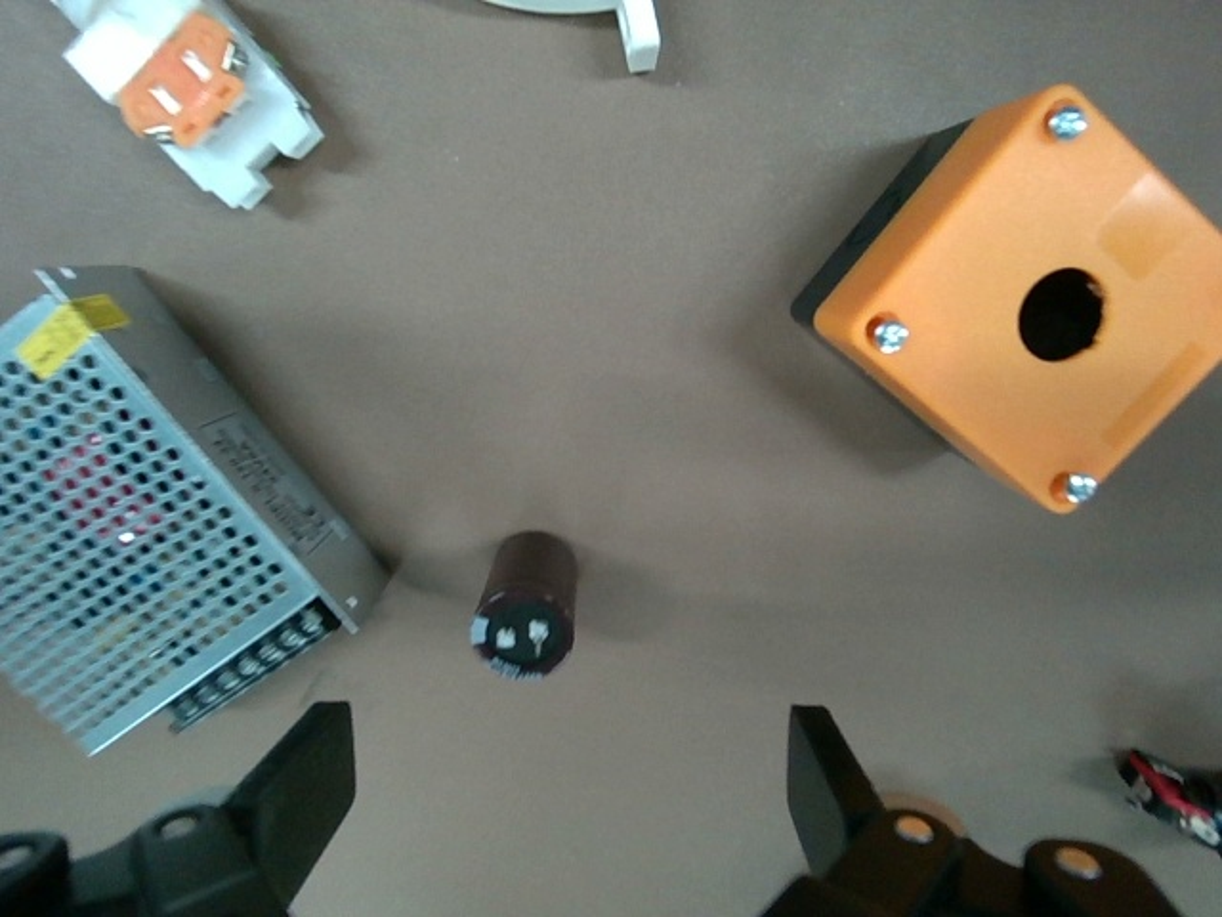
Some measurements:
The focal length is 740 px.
1. Would the capacitor make it through a 2 inches-wide passage?
yes
2. depth from camera for the power supply
Use inches. Use a full sentence.
The camera sees the power supply at a depth of 8.2 inches.
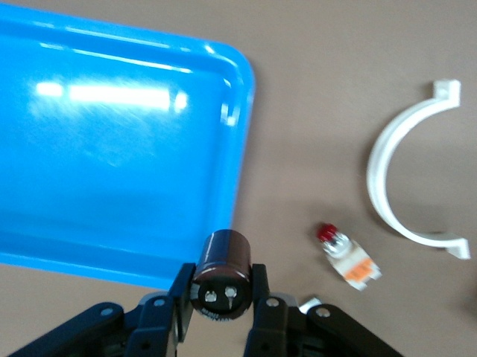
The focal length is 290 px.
3. depth from camera for the capacitor
Use inches. Use a full sentence.
The camera sees the capacitor at a depth of 5.2 inches.
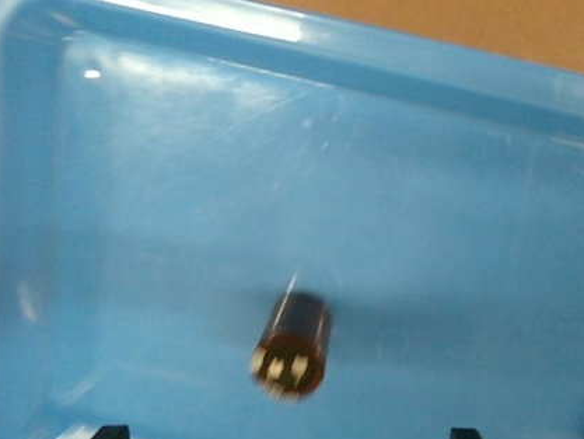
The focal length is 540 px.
4. depth from camera for the capacitor
Use inches. Use a full sentence.
The camera sees the capacitor at a depth of 8.5 inches.
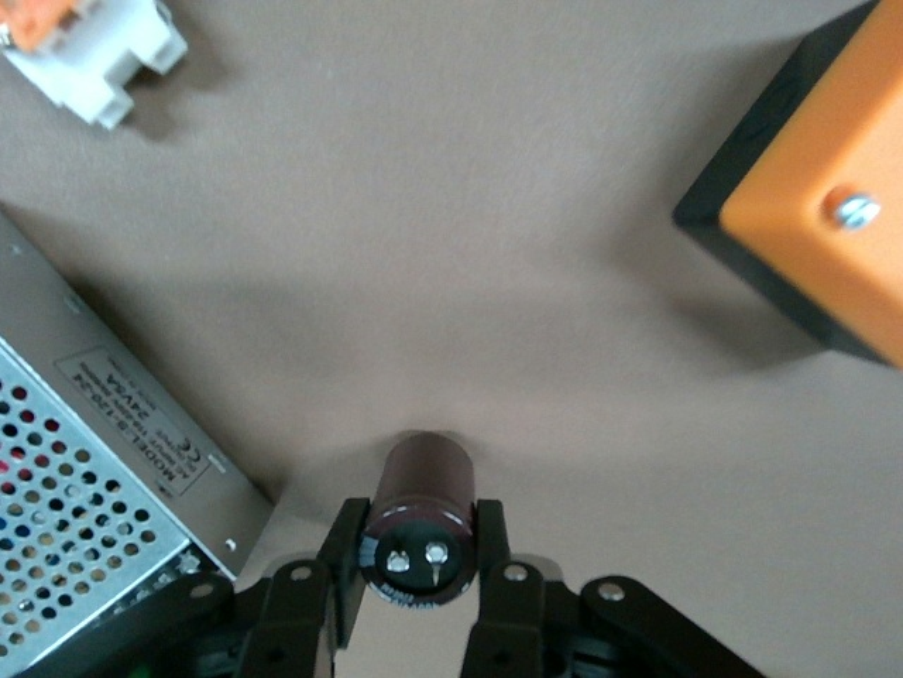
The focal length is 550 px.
5. depth from camera for the dark capacitor
Use inches. Use a full sentence.
The camera sees the dark capacitor at a depth of 5.2 inches.
